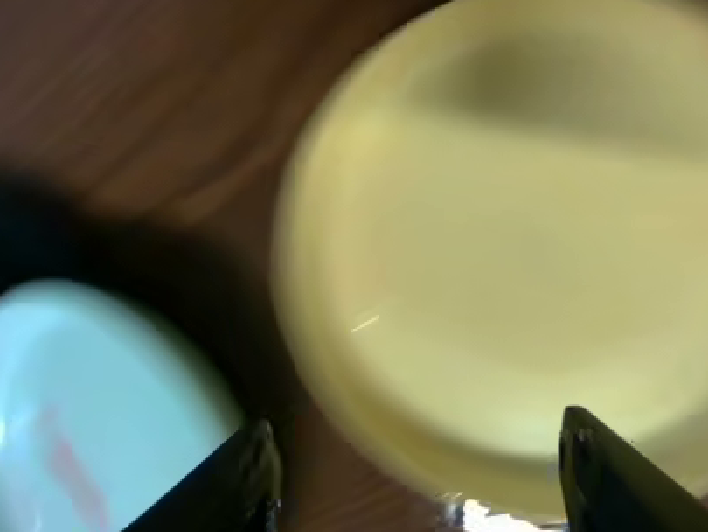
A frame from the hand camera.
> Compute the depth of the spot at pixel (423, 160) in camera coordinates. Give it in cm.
Approximately 21.3 cm.
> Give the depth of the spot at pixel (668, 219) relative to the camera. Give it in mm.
Approximately 186 mm.
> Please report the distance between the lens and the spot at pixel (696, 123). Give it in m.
Approximately 0.179 m.
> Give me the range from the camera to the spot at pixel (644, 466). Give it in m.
Approximately 0.070 m.
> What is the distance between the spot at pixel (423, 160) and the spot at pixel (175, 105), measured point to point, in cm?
Approximately 11.6 cm.
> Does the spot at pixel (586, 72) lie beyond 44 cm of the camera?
No.
